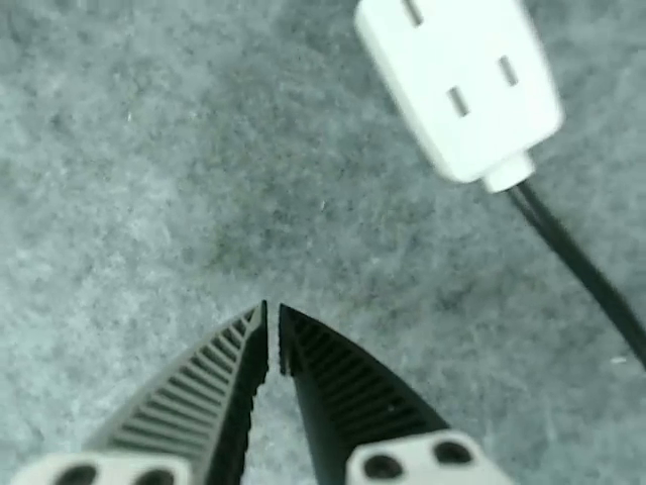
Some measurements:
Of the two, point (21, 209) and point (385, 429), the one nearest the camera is point (385, 429).
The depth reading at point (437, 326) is 13.6 cm.
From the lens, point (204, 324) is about 14.1 cm away.
